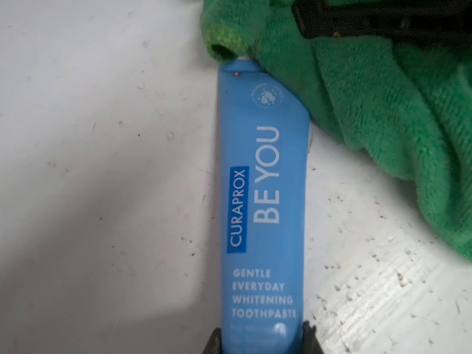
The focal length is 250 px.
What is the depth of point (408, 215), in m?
0.11
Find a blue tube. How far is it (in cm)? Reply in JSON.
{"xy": [265, 118], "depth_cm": 10.2}
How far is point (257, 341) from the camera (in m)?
0.09
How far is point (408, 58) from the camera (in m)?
0.08
